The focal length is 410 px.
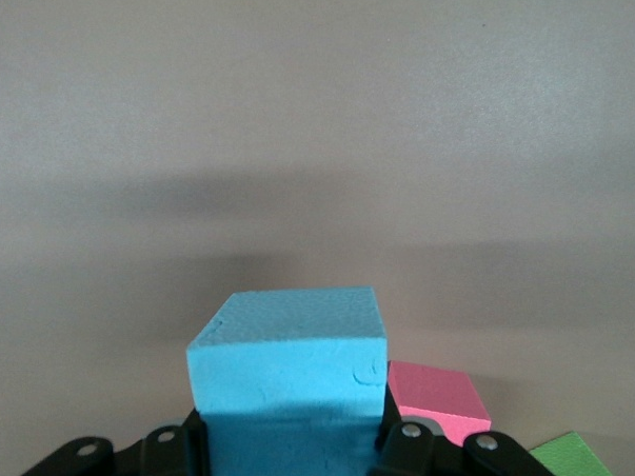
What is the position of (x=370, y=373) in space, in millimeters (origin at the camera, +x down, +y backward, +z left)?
(37, -112, -15)

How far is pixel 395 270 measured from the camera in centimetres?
29.7

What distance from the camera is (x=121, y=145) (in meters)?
0.29

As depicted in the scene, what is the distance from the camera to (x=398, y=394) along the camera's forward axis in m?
0.27

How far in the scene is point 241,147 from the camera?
0.944 feet

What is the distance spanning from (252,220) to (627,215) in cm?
26.3

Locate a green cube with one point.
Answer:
[577, 464]

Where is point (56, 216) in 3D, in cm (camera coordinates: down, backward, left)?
(-1.6, -31.2, 19.8)

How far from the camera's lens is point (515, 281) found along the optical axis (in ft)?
0.95

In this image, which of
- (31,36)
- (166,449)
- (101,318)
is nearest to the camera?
(166,449)

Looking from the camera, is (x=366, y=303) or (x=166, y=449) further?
(x=366, y=303)

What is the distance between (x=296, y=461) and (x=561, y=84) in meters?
0.27

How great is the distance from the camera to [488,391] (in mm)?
312

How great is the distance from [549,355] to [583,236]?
93mm

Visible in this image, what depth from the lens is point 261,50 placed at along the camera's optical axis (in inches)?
10.74

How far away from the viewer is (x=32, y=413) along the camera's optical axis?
13.85 inches

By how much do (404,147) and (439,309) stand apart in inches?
4.76

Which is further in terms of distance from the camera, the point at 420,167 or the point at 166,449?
the point at 420,167
